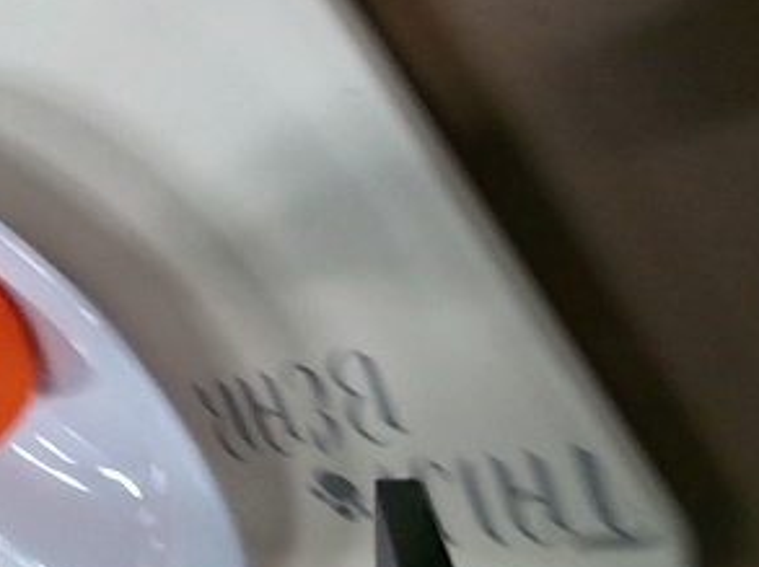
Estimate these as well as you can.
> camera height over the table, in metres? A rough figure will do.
0.17
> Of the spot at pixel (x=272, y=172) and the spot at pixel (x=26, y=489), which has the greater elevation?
spot at pixel (x=26, y=489)
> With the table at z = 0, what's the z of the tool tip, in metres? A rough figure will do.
0.09
